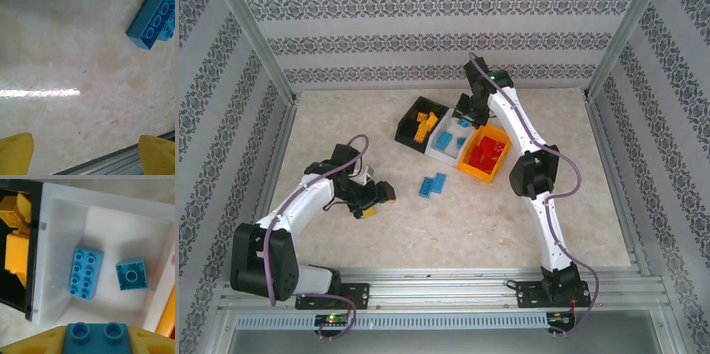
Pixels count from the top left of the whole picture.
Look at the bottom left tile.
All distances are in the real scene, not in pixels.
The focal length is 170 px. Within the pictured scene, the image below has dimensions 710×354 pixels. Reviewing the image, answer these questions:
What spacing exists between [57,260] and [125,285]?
0.269 feet

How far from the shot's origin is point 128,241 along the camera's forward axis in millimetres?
198

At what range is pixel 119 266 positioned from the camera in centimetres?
18.8

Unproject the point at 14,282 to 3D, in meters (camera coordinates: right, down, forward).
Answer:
(-0.119, 0.026, 0.275)

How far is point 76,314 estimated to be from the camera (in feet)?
0.83

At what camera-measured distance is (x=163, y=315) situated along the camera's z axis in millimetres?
125

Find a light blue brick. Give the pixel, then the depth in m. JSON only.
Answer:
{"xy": [86, 273], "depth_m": 0.207}

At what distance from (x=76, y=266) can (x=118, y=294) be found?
6.7 centimetres

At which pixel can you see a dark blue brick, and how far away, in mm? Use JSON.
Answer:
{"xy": [97, 346], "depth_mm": 76}

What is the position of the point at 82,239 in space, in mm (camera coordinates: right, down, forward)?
(-6, -35, 219)

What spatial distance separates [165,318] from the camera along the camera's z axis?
12.5 centimetres

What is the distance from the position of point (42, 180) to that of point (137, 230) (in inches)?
5.60

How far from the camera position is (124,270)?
0.19 m

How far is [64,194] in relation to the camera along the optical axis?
135 mm

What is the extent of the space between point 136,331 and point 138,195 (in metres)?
0.15

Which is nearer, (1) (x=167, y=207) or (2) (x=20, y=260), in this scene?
(1) (x=167, y=207)

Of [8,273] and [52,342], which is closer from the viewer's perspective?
[52,342]

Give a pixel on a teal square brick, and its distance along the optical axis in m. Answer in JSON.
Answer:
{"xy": [131, 275], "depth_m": 0.185}

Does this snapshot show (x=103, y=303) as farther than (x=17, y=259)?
Yes

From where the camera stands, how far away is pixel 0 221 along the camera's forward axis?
0.23 metres
